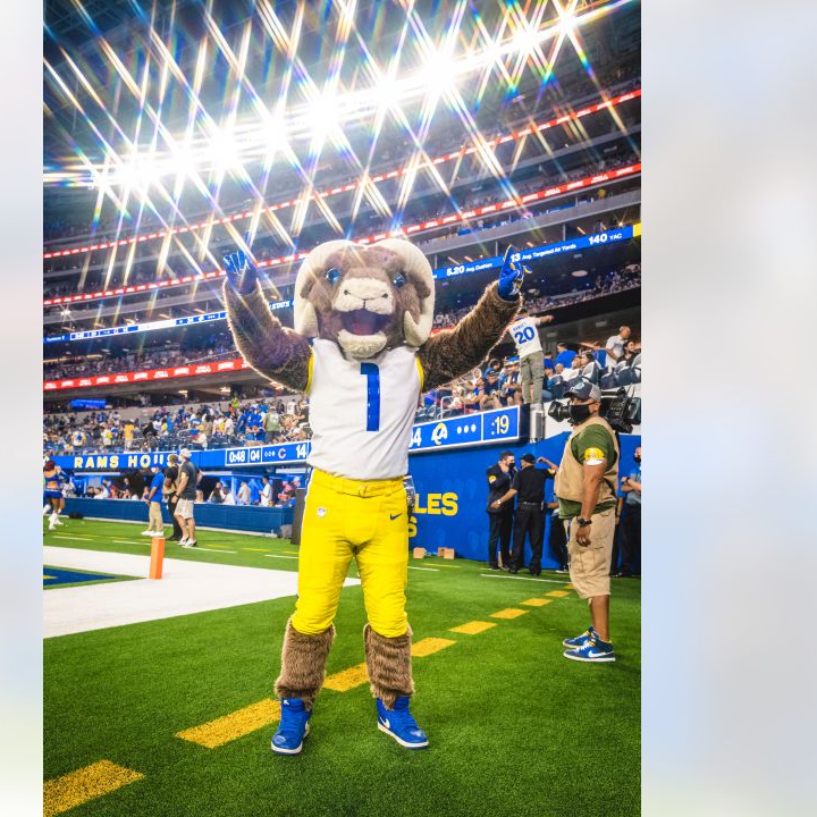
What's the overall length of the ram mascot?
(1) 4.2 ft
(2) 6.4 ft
(2)

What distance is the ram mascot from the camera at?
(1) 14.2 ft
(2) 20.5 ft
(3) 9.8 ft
(3)

